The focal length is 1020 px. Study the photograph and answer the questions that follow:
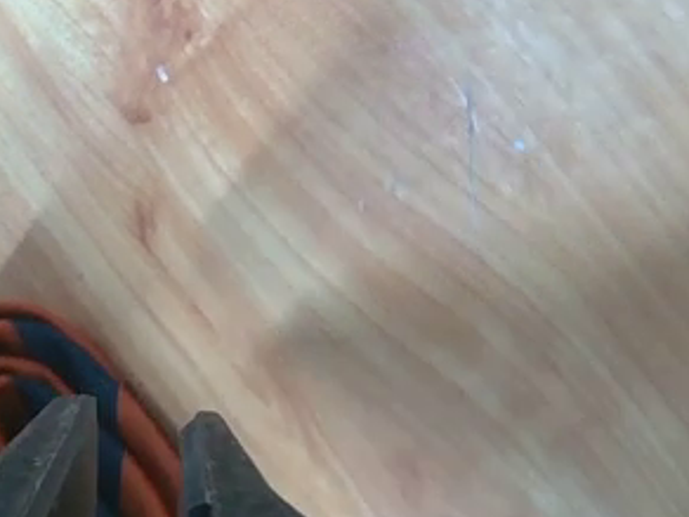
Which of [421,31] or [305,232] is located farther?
[305,232]

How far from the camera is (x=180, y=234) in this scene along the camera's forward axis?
0.553 feet

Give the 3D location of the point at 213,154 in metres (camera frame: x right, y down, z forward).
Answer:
(-0.021, -0.016, 0.159)

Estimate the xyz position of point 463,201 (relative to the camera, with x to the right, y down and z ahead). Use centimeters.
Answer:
(1.5, -0.7, 13.8)

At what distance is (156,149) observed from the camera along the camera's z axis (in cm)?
16.6

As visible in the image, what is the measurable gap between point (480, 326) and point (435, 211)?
0.017 meters

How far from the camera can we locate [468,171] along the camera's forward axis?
136 mm

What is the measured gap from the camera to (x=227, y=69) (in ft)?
0.500

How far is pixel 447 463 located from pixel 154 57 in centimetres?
7.7

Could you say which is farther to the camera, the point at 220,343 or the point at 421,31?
the point at 220,343

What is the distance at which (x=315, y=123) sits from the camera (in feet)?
0.482

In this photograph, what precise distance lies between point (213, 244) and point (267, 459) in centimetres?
3.9

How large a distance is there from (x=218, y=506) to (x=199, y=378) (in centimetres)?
7.7

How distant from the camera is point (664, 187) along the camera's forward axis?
123 mm

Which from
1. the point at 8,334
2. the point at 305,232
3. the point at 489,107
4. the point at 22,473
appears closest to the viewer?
the point at 22,473

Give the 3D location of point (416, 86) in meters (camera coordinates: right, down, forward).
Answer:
(0.009, -0.022, 0.136)

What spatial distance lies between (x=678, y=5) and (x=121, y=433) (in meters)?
0.117

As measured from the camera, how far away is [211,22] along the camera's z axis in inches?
5.95

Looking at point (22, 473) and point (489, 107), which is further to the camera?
point (489, 107)

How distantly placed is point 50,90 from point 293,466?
7.8 centimetres

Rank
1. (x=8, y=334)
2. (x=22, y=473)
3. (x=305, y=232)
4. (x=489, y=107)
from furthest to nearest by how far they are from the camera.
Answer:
(x=8, y=334) → (x=305, y=232) → (x=489, y=107) → (x=22, y=473)

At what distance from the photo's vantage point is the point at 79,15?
166 millimetres

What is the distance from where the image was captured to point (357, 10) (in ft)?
0.450
